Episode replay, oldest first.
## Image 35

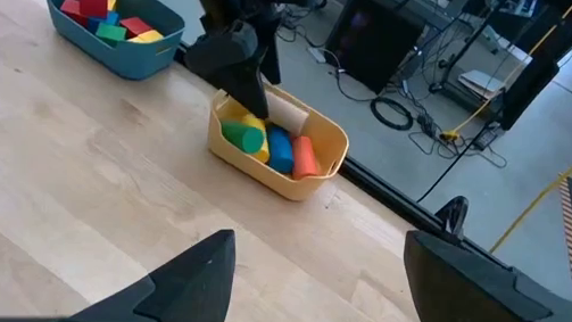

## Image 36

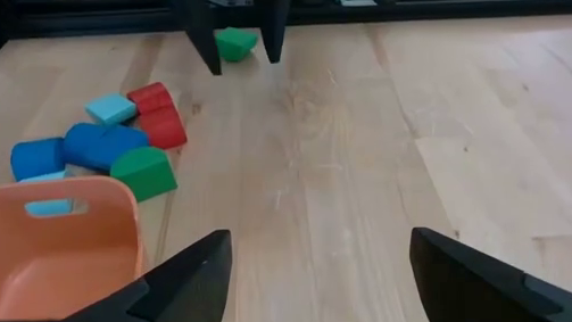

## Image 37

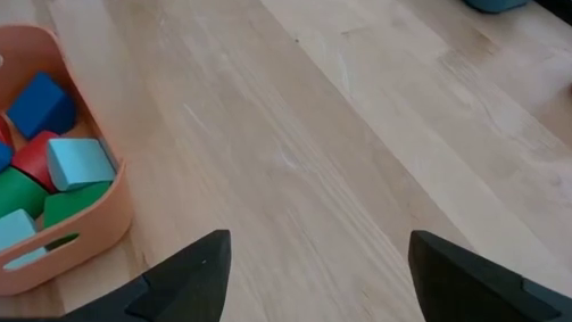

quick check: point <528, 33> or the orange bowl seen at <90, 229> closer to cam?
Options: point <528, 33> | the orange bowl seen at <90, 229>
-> the orange bowl seen at <90, 229>
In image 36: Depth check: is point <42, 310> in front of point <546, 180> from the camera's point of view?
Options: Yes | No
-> Yes
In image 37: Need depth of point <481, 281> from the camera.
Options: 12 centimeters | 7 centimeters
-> 7 centimeters
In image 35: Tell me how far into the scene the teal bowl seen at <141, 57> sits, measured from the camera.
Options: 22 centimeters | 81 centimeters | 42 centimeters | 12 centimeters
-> 42 centimeters
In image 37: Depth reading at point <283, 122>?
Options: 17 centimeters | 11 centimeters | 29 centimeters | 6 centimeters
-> 29 centimeters
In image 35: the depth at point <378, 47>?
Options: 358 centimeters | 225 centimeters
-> 225 centimeters
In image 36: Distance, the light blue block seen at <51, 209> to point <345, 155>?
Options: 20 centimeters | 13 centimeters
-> 20 centimeters
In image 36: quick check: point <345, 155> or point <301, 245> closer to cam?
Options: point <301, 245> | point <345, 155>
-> point <301, 245>
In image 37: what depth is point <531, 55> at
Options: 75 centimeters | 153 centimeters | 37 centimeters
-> 37 centimeters
